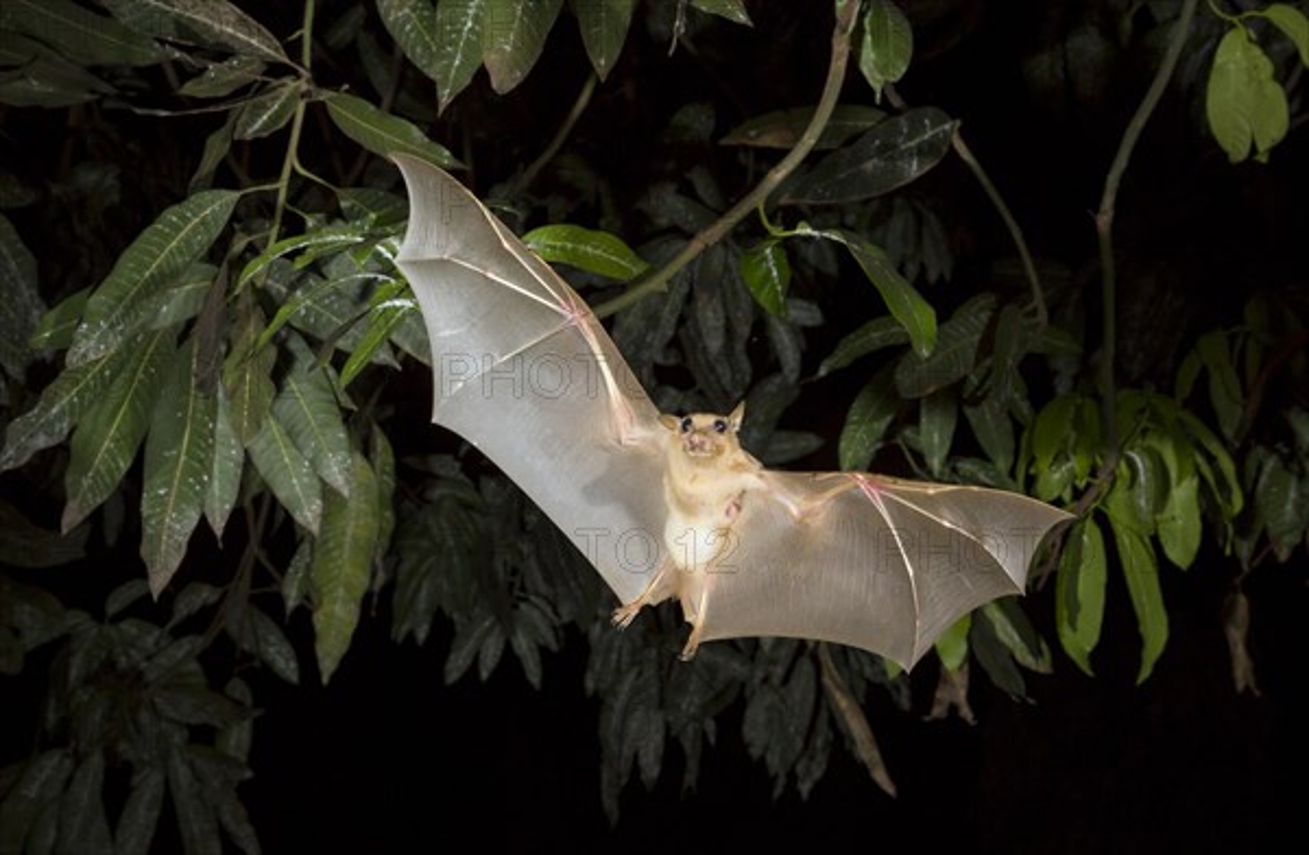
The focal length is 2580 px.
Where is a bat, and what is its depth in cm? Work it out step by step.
Position in the image: (688, 463)
Edges: (400, 267), (950, 620)
Apparent size = √((950 − 400)² + (620 − 267)²) = 654 px
True size ≈ 39.4 cm
Distance from the camera = focal length × true size ÷ apparent size = 2580 × 39.4 ÷ 654 = 155.4 cm
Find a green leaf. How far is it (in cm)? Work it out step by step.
Position in the image: (175, 467)
Edges: (155, 596), (193, 341)
Apparent size = √((193 − 155)² + (596 − 341)²) = 258 px
True size ≈ 16.3 cm
Distance from the camera = focal length × true size ÷ apparent size = 2580 × 16.3 ÷ 258 = 163.0 cm
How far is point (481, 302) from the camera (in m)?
1.52
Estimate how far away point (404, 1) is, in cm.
156.3
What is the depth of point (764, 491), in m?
1.52
